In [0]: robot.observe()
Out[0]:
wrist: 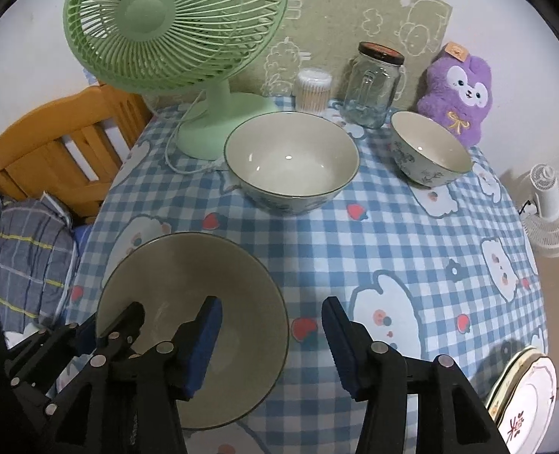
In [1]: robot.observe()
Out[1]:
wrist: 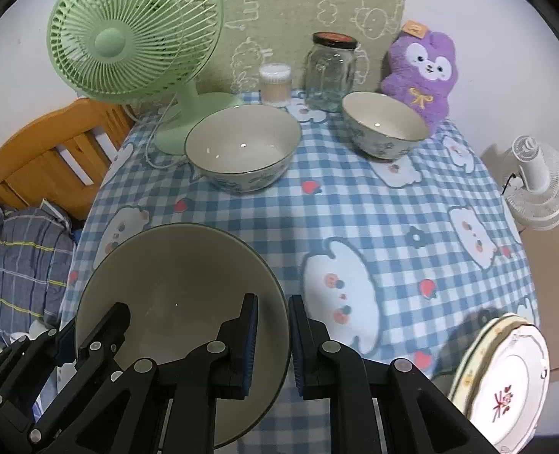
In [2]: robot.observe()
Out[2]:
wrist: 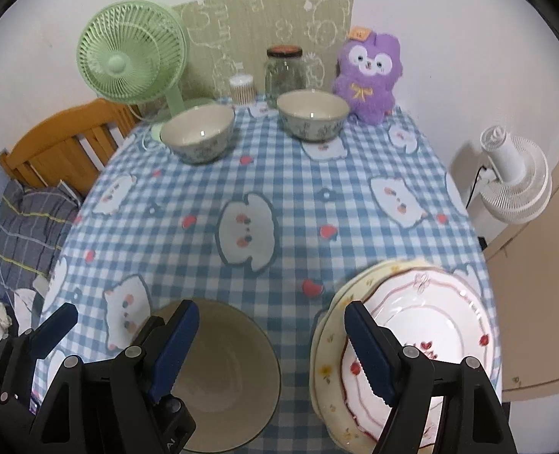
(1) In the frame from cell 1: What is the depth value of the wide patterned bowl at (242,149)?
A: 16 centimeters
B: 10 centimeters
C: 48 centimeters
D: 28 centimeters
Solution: D
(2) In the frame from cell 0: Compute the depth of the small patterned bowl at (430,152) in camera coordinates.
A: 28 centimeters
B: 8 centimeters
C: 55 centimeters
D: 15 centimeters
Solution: A
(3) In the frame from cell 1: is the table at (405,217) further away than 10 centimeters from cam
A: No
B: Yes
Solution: B
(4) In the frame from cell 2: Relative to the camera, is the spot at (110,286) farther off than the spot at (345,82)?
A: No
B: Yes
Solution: A
